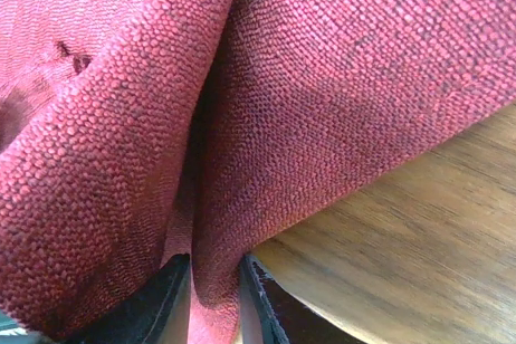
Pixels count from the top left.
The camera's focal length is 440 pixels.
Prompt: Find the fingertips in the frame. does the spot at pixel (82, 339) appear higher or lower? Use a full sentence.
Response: The spot at pixel (82, 339) is lower in the frame.

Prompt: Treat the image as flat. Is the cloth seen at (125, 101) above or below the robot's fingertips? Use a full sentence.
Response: The cloth seen at (125, 101) appears above the robot's fingertips in the image.

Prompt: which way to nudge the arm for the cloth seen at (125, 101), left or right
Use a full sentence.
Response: For alignment with the cloth seen at (125, 101), the direction of travel is left.

